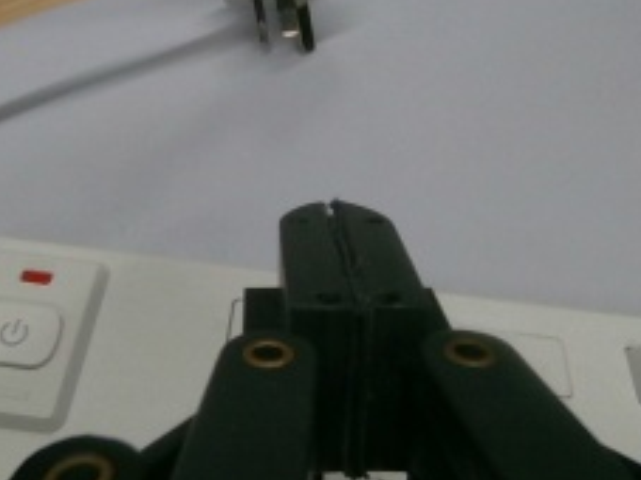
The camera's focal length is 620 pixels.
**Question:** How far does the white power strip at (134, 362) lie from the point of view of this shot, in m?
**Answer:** About 0.12 m.

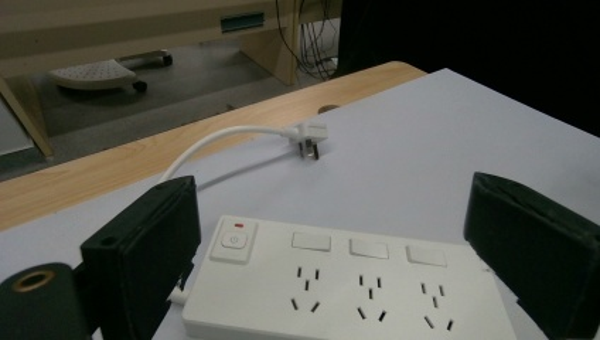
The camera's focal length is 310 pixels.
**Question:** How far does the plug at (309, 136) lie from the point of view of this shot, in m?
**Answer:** About 0.32 m.

